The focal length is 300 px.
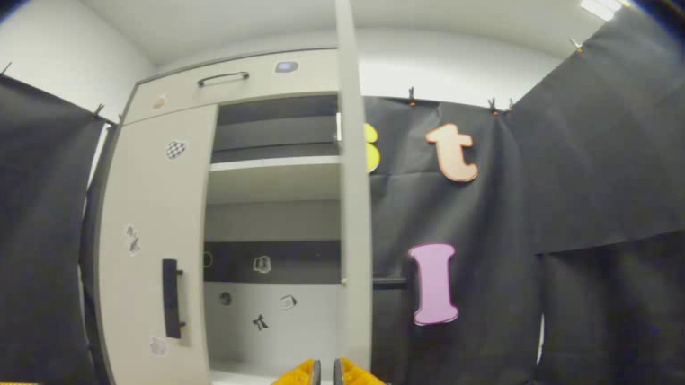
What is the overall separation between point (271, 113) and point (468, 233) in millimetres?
780

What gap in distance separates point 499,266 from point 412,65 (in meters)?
1.088

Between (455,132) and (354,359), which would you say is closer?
(354,359)

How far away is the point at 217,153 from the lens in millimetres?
716

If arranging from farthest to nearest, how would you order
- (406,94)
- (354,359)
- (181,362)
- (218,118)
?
1. (406,94)
2. (218,118)
3. (181,362)
4. (354,359)

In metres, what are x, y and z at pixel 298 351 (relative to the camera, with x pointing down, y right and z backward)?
(0.434, -0.104, -0.593)

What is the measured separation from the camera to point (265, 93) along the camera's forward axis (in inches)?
20.40

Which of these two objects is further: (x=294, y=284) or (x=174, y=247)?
(x=294, y=284)

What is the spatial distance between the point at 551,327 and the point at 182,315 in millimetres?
1155

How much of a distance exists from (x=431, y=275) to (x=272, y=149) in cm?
67.7

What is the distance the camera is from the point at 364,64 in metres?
1.290

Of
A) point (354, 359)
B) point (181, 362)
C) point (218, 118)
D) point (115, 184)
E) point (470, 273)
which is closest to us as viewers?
point (354, 359)

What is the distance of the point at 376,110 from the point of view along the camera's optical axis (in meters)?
1.134

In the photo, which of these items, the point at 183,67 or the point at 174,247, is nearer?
the point at 174,247

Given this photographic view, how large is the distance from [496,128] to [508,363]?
3.546 feet

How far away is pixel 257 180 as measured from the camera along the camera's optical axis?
1.774 ft

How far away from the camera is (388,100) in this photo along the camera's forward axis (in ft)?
3.809

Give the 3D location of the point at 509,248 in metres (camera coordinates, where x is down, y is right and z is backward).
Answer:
(0.200, 0.625, -0.927)

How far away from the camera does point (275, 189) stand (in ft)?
1.983

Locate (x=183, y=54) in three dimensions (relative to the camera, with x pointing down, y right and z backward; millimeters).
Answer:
(-1129, -1000, -1511)

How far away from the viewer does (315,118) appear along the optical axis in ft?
1.991

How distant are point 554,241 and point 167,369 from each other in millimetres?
1194

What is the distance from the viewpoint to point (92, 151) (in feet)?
3.034
